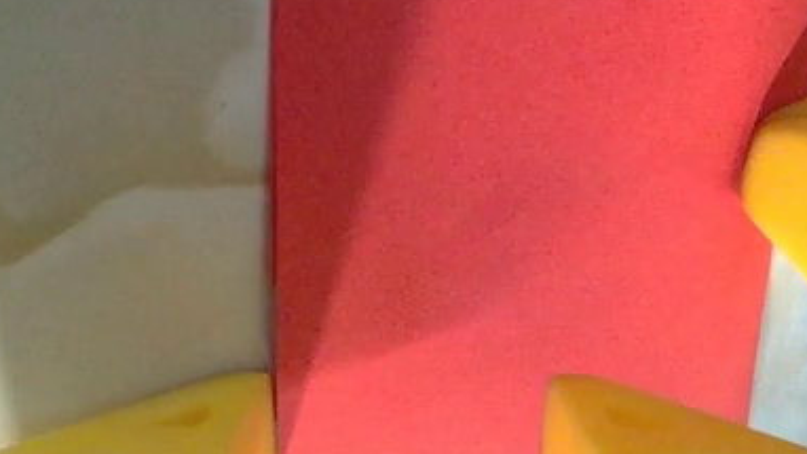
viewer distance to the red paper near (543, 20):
3.8 inches
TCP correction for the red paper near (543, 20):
0.6 inches to the right; 1.5 inches up
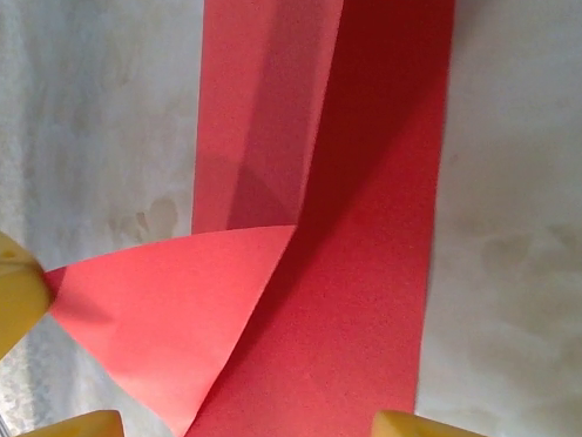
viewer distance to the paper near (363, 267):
4.9 inches
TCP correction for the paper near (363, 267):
1.2 inches to the right; 0.6 inches up
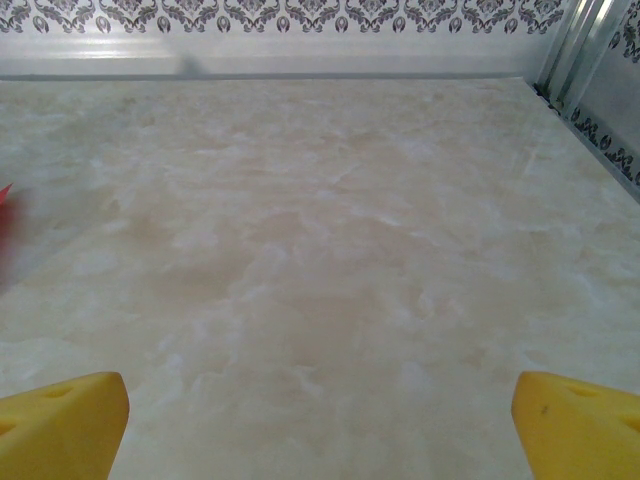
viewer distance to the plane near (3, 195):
9.8 inches
